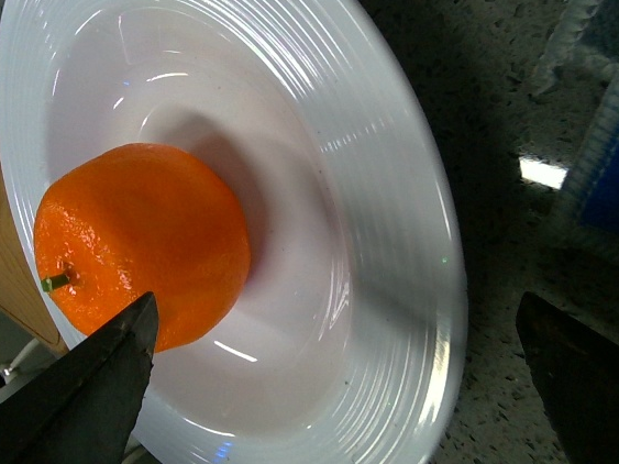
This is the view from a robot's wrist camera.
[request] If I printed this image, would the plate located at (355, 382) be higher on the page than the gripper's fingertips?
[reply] no
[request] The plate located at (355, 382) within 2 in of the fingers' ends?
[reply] yes
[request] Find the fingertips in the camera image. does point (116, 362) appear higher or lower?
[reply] lower
